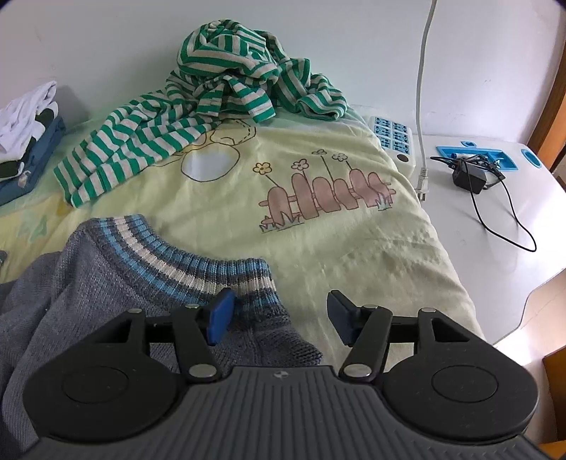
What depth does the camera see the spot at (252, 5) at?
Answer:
31.1 centimetres
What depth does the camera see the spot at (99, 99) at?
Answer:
35.8 centimetres
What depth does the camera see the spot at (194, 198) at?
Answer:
23.7 centimetres
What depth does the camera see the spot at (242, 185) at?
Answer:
24.5 centimetres
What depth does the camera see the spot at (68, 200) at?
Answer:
22.9 centimetres
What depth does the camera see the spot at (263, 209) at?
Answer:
22.6 centimetres
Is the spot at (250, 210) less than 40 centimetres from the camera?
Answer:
Yes
